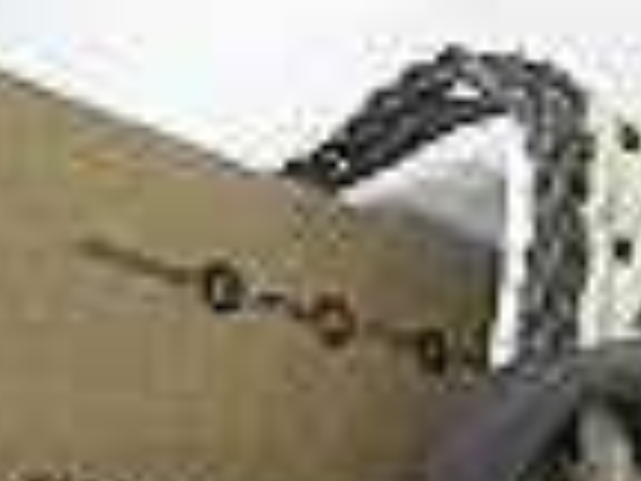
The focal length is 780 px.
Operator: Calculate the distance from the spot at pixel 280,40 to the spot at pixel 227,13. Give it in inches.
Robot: 2.2 inches.
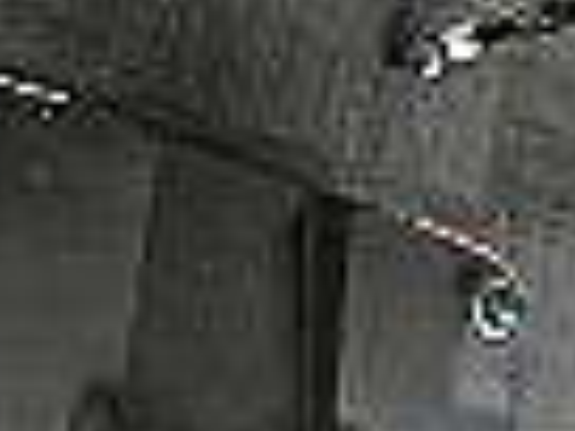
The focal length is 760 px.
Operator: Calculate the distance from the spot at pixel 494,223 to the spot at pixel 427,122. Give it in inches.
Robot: 7.8 inches.
